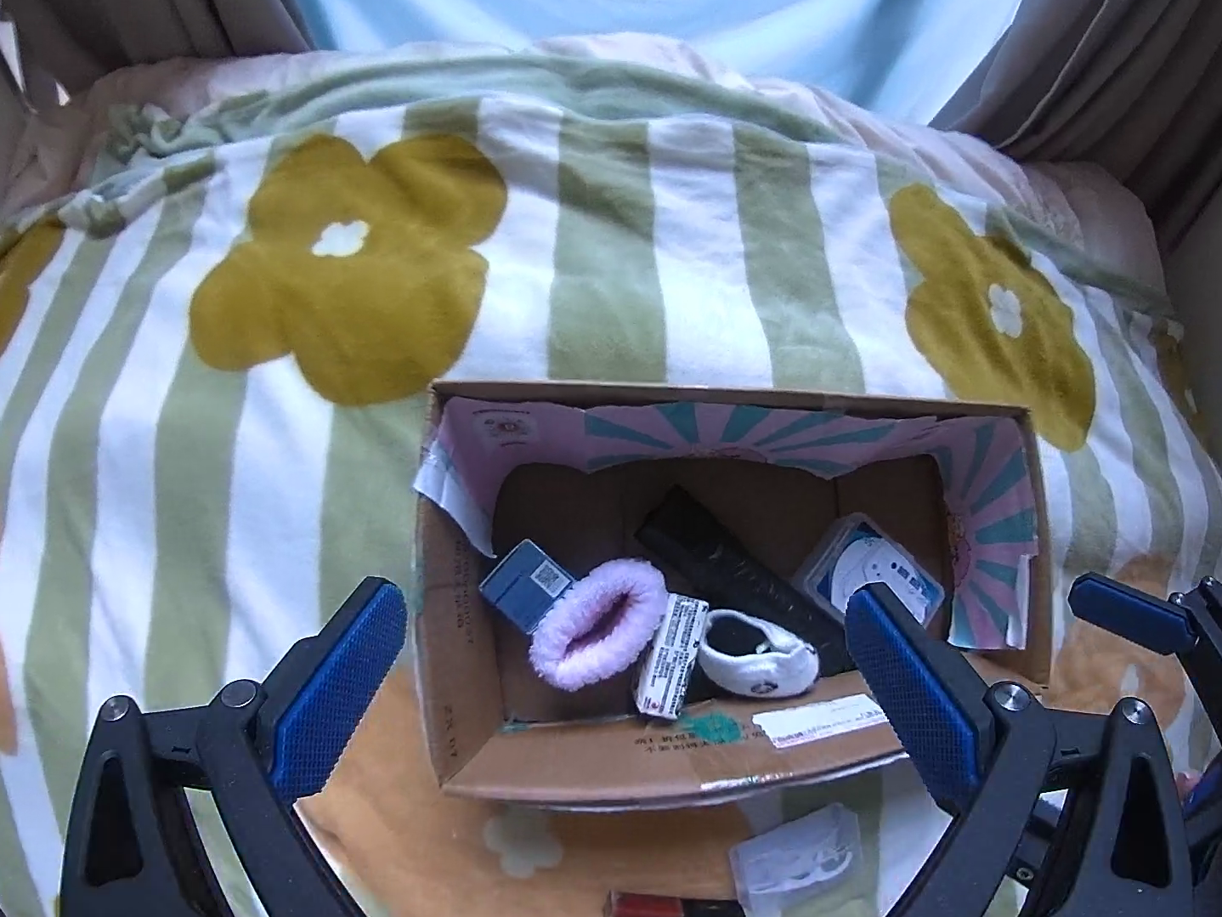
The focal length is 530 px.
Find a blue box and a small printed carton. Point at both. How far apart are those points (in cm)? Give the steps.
Blue box: at (530, 584), depth ≈ 23.1 cm
Small printed carton: at (670, 655), depth ≈ 22.4 cm
Offset across the image ≈ 7.1 cm
Depth offset = 23.1 - 22.4 = 0.7 cm
Straight-line distance = sqrt(offset across the image^2 + depth offset^2) = sqrt(7.1^2 + 0.7^2) = 7.1 cm
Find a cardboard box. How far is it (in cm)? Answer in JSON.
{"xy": [602, 766], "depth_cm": 18.3}
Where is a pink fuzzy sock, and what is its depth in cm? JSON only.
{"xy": [596, 635], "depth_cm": 22.5}
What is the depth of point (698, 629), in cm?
22.8
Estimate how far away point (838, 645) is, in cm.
24.8
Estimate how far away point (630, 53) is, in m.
0.387
